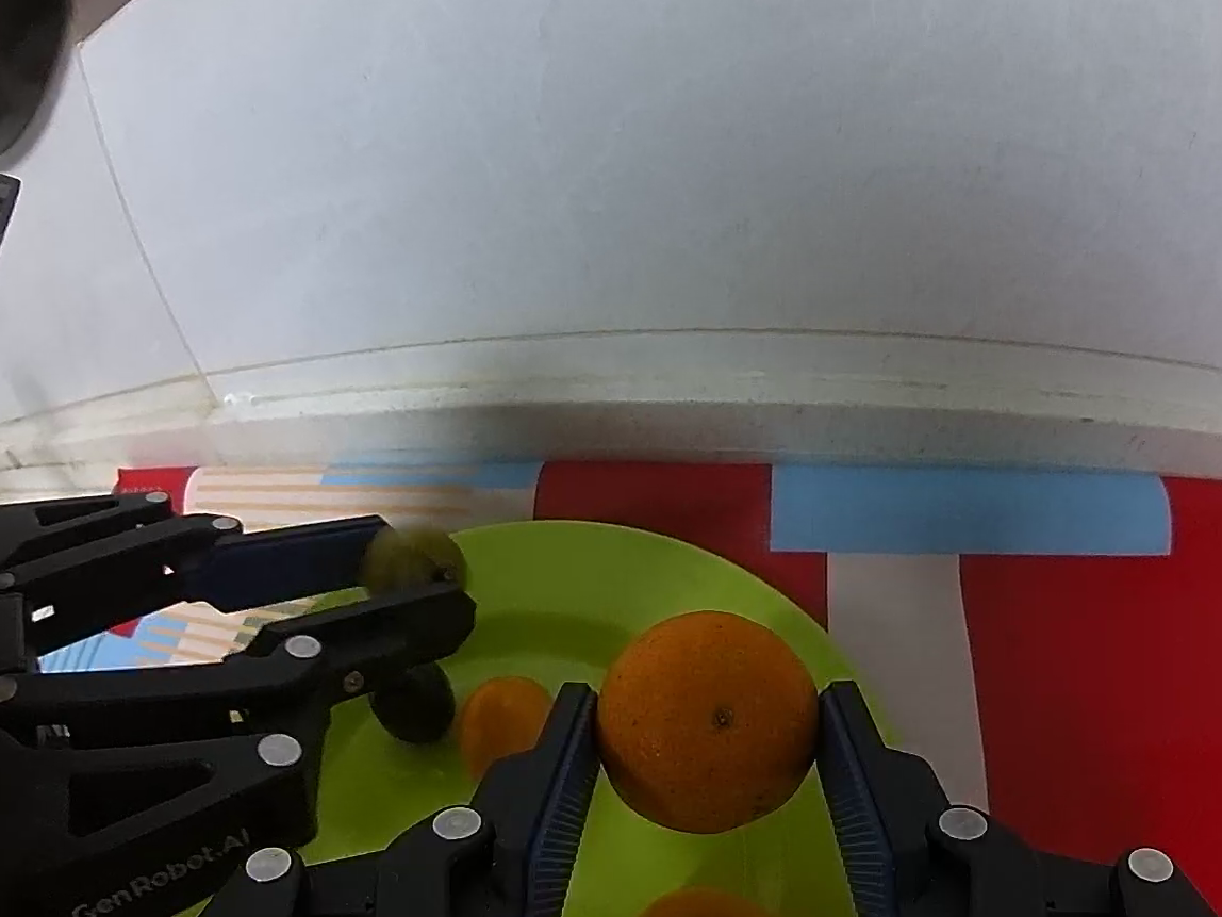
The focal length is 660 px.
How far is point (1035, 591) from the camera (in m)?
0.202
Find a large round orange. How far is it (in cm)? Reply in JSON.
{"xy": [707, 710], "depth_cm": 10.2}
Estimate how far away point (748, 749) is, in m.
0.101
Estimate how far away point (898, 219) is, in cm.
17.9
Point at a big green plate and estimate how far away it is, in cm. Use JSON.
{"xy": [565, 595], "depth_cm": 20.2}
